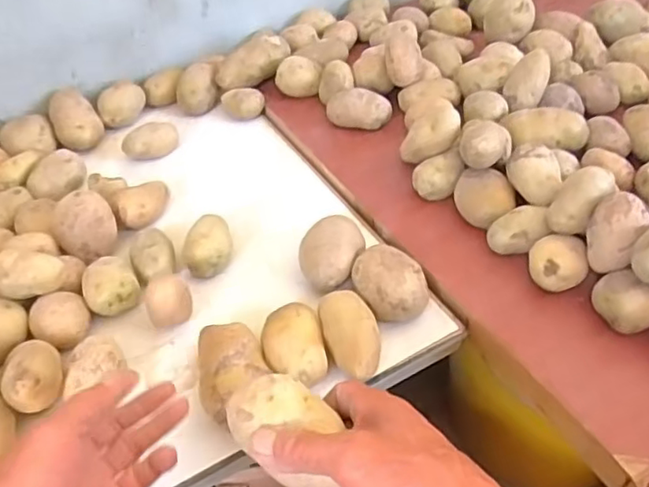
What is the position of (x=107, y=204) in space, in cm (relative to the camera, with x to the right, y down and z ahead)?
(-23.3, -4.2, 65.5)

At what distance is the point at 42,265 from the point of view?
1.882 ft

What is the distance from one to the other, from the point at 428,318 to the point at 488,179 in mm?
159

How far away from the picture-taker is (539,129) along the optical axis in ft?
2.204

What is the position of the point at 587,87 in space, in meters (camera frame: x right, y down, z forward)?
(0.314, -0.186, 0.731)

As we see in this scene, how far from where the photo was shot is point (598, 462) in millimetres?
467

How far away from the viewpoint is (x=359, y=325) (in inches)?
20.52

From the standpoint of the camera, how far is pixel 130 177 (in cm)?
76.2

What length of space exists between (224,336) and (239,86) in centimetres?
43.0

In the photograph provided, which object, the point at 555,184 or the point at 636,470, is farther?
the point at 555,184

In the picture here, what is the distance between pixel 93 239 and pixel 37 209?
0.094 metres

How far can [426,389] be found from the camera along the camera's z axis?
3.060 ft

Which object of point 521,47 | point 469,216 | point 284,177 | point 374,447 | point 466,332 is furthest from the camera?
point 521,47

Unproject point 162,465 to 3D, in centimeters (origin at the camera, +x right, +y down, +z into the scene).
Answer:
(-11.1, 15.2, 41.8)

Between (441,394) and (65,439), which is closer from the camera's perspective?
(65,439)

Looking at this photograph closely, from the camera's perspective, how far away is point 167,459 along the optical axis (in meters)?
0.420

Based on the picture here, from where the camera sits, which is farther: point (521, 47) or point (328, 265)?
point (521, 47)

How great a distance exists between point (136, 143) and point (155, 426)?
42.4cm

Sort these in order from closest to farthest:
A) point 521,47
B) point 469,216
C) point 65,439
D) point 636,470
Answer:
point 65,439 → point 636,470 → point 469,216 → point 521,47

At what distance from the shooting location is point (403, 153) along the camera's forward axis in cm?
68.6

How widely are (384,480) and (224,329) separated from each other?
0.265m

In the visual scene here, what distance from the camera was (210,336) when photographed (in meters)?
0.531

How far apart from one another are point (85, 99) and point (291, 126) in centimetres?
28.0
